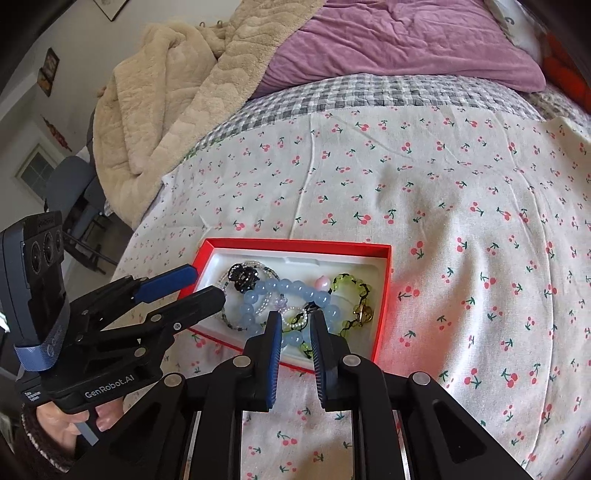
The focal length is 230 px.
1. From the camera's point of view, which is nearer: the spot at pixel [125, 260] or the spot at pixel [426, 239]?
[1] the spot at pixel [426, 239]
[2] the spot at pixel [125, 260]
1
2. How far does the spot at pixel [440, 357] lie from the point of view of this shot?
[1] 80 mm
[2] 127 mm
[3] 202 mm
2
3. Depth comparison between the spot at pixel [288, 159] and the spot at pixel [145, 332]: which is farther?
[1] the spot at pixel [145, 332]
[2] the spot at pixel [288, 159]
2
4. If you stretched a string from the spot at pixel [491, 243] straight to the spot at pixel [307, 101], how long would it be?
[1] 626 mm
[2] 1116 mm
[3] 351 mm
3
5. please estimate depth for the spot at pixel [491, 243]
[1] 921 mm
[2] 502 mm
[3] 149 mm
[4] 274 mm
3
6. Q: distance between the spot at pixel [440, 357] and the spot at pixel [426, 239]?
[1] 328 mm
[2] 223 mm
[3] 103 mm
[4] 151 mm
3
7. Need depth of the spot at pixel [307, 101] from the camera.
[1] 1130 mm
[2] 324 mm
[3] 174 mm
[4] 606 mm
2
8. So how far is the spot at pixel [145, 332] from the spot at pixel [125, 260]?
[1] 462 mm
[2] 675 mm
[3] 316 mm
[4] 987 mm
1
